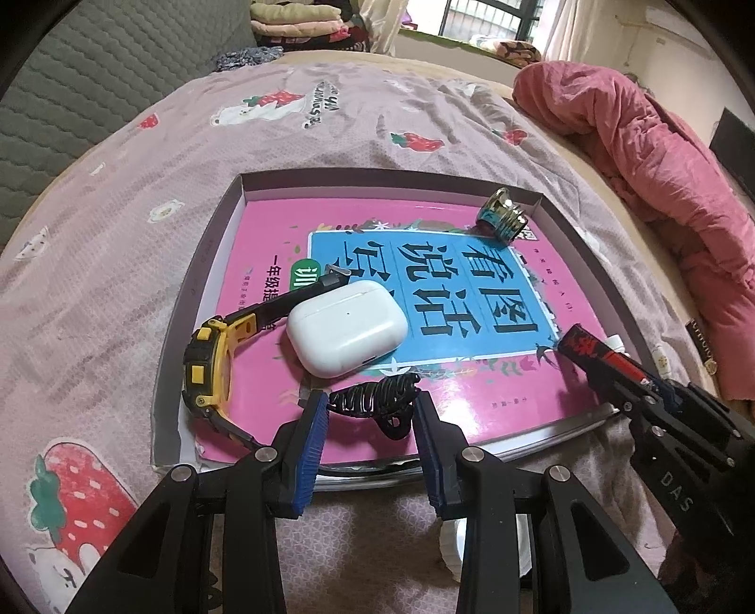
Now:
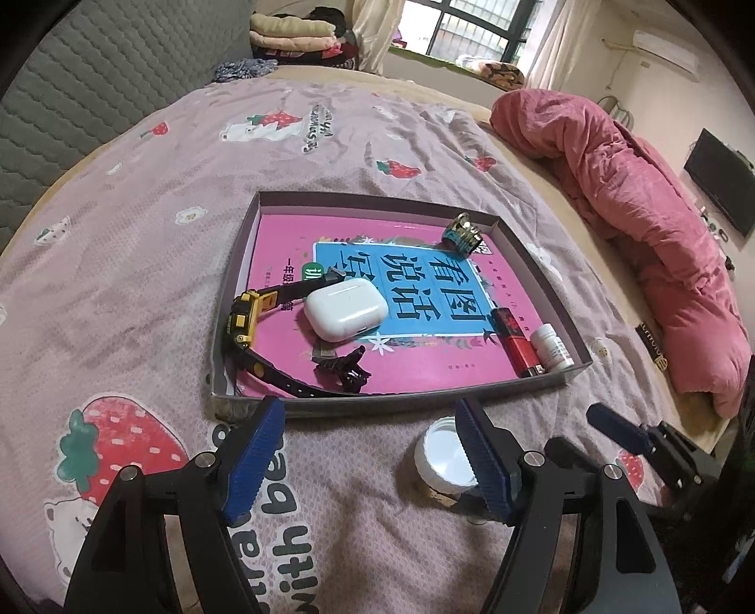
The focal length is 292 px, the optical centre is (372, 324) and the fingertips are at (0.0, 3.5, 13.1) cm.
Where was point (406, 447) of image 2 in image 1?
[429, 525]
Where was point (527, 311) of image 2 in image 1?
[585, 314]
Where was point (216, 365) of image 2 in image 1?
[160, 423]
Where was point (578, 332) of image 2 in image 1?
[644, 340]
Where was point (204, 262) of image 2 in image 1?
[170, 269]
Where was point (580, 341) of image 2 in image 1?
[647, 353]
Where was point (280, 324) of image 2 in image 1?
[260, 353]
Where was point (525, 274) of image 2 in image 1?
[579, 266]
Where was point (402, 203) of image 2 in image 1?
[424, 178]
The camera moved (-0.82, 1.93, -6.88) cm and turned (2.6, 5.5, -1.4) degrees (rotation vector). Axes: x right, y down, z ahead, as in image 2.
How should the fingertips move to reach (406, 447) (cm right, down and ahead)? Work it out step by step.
In image 1: (429, 525)
Lens distortion: too large to triangulate
Depth by eye ≈ 17.8 cm
Right of the camera ≈ 2.2 cm
Down from the camera ≈ 8.1 cm
Offset = (right, down, depth) - fingertips = (2.2, 8.1, 17.8) - (0.0, 3.5, 13.1) = (2.2, 4.6, 4.7) cm
Between the fingers? no
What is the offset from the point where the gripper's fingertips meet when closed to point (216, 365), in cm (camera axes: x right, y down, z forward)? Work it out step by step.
In image 1: (160, 423)
Lens distortion: too large to triangulate
Depth by eye ≈ 15.3 cm
Right of the camera ≈ -9.2 cm
Down from the camera ≈ 2.4 cm
Offset = (right, down, depth) - fingertips = (-9.2, 2.4, 15.3) - (0.0, 3.5, 13.1) = (-9.2, -1.1, 2.2) cm
Between the fingers? no
